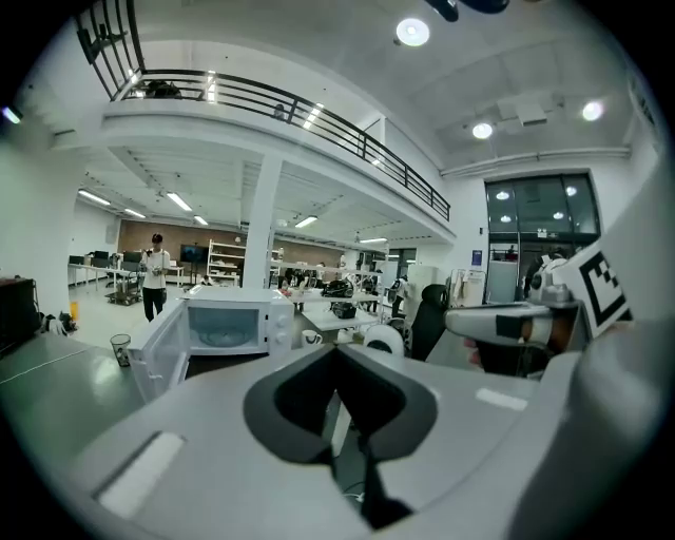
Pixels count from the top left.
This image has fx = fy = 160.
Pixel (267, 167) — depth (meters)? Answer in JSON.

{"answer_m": 1.44}

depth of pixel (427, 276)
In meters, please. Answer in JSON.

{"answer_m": 4.56}

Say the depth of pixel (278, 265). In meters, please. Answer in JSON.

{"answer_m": 1.71}

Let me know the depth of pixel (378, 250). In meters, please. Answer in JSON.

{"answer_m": 2.54}

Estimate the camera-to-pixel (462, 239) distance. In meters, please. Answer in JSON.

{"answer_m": 4.02}

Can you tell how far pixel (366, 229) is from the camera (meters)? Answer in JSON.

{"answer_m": 4.99}

